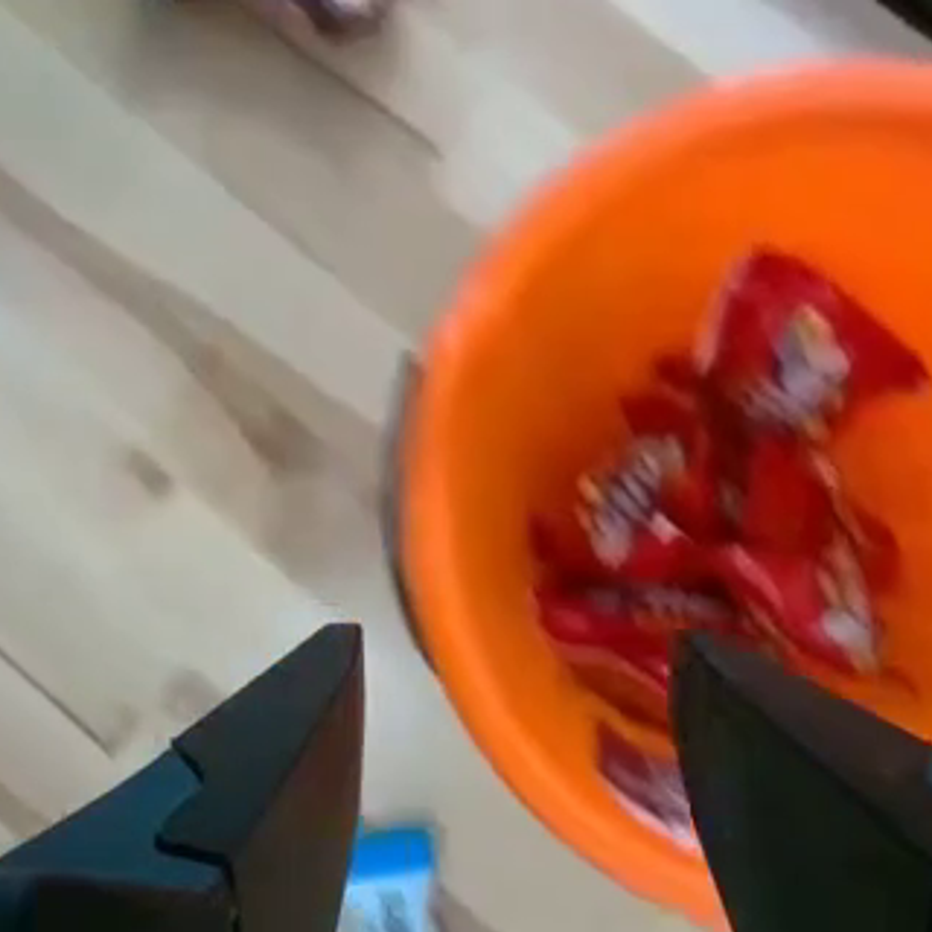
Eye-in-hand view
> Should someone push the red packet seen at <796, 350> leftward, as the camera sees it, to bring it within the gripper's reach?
yes
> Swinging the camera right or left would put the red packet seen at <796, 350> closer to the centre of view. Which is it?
right
